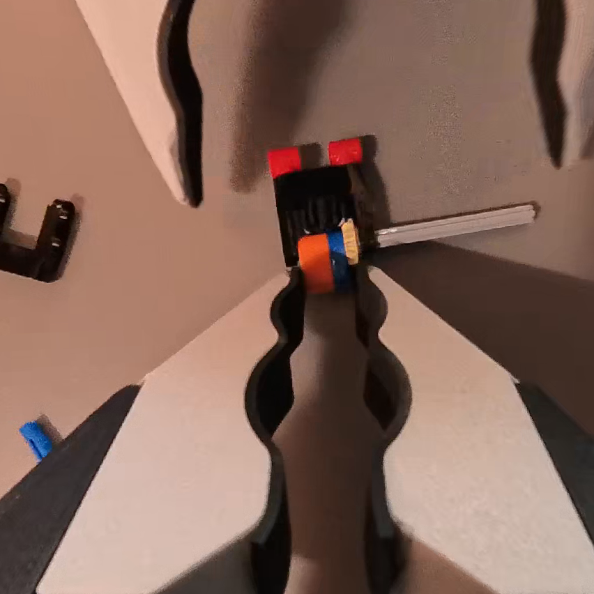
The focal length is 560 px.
> I need to know: is the spot at pixel <284, 514> nearer the camera than the grey axle seen at <456, 226> is?
yes
> How much farther off is the spot at pixel <19, 184> than the spot at pixel <167, 175>? No need to be exact. Spell it out.
four centimetres
> Find the distance between the spot at pixel <284, 514> and the grey axle seen at <456, 226>. No need to be exact. Spell it out.
ten centimetres
> Give me the direct distance from the small assembly seen at <319, 222> to the spot at pixel <19, 184>. No need to be exact. Spell it out.
nine centimetres
> How much farther away does the small assembly seen at <319, 222> sit than the spot at pixel <424, 558>? No need to be exact. Spell it out.
eight centimetres
> How far away does the spot at pixel <113, 111> sit from the point where this was shot? No need to be exact. Spell it out.
seventeen centimetres
> At what distance from the camera does the spot at pixel <509, 143> appear? No need to be exact. Spell it out.
fifteen centimetres
> Find the depth of the spot at pixel <427, 26>. No need to be exact. Spell it out.
sixteen centimetres
